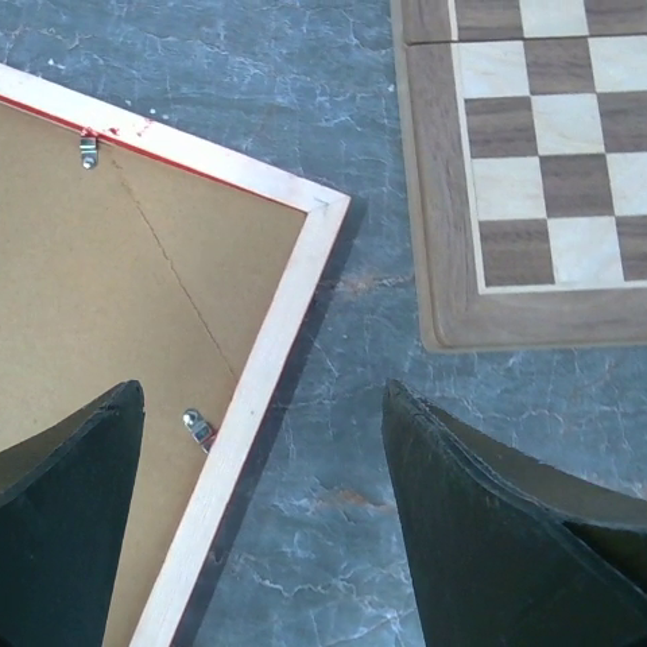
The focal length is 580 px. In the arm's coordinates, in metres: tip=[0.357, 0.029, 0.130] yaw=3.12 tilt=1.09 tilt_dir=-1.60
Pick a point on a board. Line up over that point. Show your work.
Board: pixel (607, 219)
Going straight down, the gripper lands at: (261, 414)
Error right in the picture ≈ 0.154 m
Error up in the picture ≈ 0.084 m
Picture right, in the arm's axes = (cos(yaw), sin(yaw)) = (cos(3.12), sin(3.12)) = (-1.000, 0.022)
Picture up, in the arm's axes = (-sin(yaw), cos(yaw)) = (-0.022, -1.000)
Move = error right · picture right + error up · picture up = 0.154 · (-1.000, 0.022) + 0.084 · (-0.022, -1.000) = (-0.156, -0.081) m
Target = tip + move = (0.357, 0.029) + (-0.156, -0.081) = (0.201, -0.052) m
Length of the move = √((-0.156)² + (-0.081)²) = 0.176 m
Lined up before moving (within 0.02 m)? 0.176 ≥ 0.02, so no
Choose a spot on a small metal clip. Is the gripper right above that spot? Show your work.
Small metal clip: pixel (194, 421)
Going straight down, the gripper lands at: (261, 414)
Error right in the picture ≈ -0.030 m
Error up in the picture ≈ -0.003 m
Picture right, in the arm's axes = (cos(yaw), sin(yaw)) = (cos(3.12), sin(3.12)) = (-1.000, 0.022)
Picture up, in the arm's axes = (-sin(yaw), cos(yaw)) = (-0.022, -1.000)
Move = error right · picture right + error up · picture up = -0.030 · (-1.000, 0.022) + (-0.003) · (-0.022, -1.000) = (0.030, 0.002) m
Target = tip + move = (0.357, 0.029) + (0.030, 0.002) = (0.387, 0.031) m
Length of the move = √(0.030² + 0.002²) = 0.030 m
Lined up (within 0.02 m)? 0.030 ≥ 0.02, so no
